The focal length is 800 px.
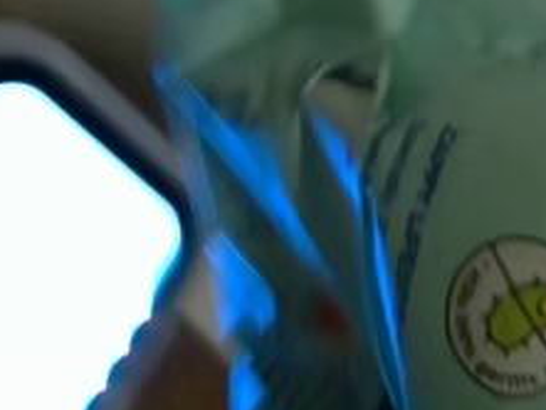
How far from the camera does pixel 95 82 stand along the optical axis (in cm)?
20.6

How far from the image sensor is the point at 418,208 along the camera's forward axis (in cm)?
7.0

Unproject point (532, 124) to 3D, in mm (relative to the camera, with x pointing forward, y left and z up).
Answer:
(67, -22, 7)

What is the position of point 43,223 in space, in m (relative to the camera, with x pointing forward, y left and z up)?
(0.197, 0.050, -0.004)

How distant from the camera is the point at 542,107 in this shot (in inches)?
2.63

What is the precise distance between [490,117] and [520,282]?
0.01m

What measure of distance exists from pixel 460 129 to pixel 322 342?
1.74 inches

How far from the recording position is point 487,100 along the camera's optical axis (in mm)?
68

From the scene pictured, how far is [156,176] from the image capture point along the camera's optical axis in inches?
8.58

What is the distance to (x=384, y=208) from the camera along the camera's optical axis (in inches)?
2.80

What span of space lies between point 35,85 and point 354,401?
12.3 centimetres

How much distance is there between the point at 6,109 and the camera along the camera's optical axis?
0.626ft

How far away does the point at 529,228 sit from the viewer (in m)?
0.07

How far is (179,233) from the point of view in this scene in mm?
222

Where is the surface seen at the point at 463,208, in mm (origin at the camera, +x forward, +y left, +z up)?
(68, -16, 0)

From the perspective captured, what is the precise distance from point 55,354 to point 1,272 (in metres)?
0.02
